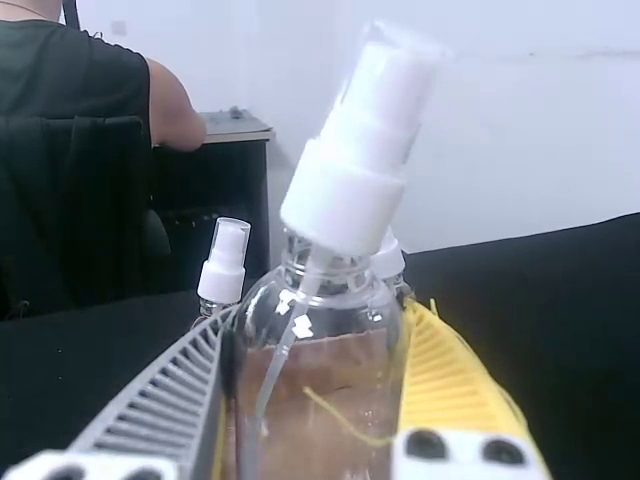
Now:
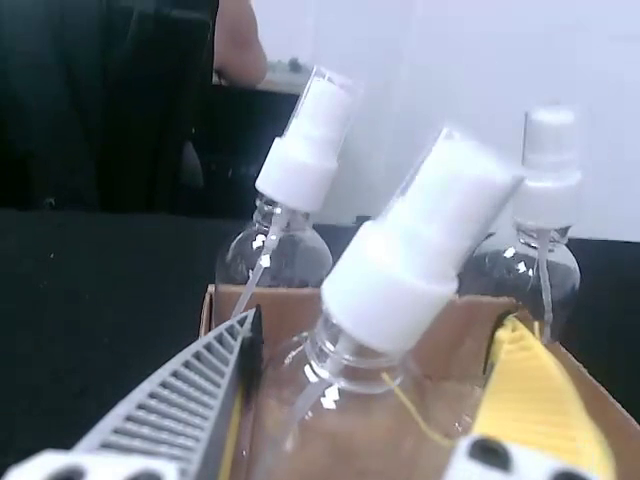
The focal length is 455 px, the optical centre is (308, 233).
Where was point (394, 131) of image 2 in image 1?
hidden
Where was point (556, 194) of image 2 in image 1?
[385, 256]
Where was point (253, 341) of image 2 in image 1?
on the gripper
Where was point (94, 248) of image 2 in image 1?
[92, 337]
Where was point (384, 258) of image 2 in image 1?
moved
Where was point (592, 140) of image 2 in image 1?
[503, 152]
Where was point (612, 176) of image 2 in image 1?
[525, 180]
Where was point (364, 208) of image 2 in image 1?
hidden
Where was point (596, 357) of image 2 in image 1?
[491, 345]
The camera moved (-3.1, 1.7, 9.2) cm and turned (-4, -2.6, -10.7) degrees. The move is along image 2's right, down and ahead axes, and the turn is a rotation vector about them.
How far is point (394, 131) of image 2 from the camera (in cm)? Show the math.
In image 1: hidden, so can't triangulate
Depth by eye ≈ 131.9 cm
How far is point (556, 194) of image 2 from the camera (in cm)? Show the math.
In image 1: (385, 256)
Lens distortion: small
With the camera's turn undone = (385, 256) rotated by (4, 2.6, 10.7) degrees = (403, 240)
Parallax in x = 403 - 556 = -153 px
Pixels from centre = 403 - 308 = 95 px
Depth = (focal length * move right - pixels from centre * move ahead) / parallax = (455 * (-3.1) - 95 * 9.2) / (-153) = (-1410.5 - 874) / (-153) = -2284.5 / (-153) = 14.9 cm
